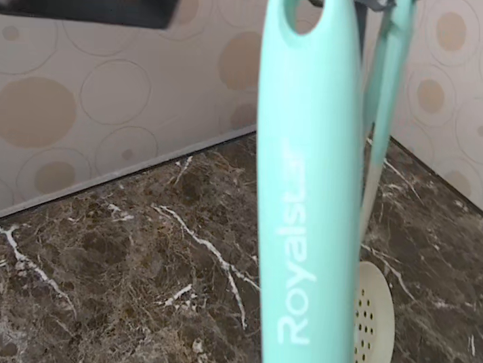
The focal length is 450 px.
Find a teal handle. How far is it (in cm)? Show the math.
Position in the image: (308, 85)
Opposite edges: (260, 259), (356, 261)
Apparent size = sqrt((356 - 260)**2 + (261 - 259)**2) = 96 px
Actual size ~ 1.8 cm
Distance = focal length * actual size / apparent size = 450 * 1.8 / 96 = 8.4 cm
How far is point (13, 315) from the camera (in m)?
0.518
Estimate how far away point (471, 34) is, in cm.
70.3
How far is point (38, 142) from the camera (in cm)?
66.0
